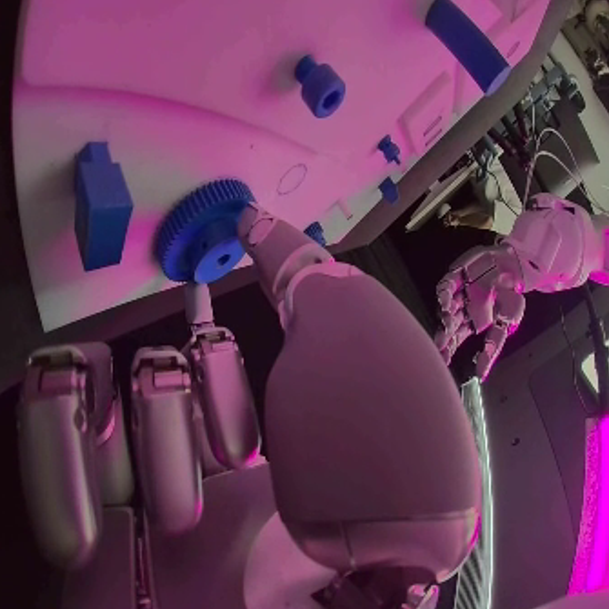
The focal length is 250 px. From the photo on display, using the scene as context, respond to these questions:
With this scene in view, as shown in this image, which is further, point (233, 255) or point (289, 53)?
point (233, 255)

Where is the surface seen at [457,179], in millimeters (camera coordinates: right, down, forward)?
(988, -642, 1353)

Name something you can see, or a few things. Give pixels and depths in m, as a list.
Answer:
- gear (202, 231): 0.108 m

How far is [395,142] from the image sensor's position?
0.206 m

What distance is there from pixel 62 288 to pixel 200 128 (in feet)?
0.285

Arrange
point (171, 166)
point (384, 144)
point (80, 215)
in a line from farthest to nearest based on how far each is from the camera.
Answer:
1. point (384, 144)
2. point (171, 166)
3. point (80, 215)

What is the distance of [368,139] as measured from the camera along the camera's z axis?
0.562 feet

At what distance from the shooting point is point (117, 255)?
59mm

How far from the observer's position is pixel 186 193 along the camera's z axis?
0.321 ft

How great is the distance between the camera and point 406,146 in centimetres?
23.0

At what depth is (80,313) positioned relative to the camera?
0.322 feet

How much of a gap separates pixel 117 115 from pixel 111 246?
1.27 inches

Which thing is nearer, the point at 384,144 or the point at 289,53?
the point at 289,53

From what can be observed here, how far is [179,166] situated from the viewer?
0.273ft

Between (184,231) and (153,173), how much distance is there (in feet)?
0.089

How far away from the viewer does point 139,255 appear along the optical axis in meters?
0.104

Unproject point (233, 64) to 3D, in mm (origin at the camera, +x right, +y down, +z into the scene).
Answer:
(-17, -54, 54)

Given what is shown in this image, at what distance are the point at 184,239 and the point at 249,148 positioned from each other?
0.046 metres
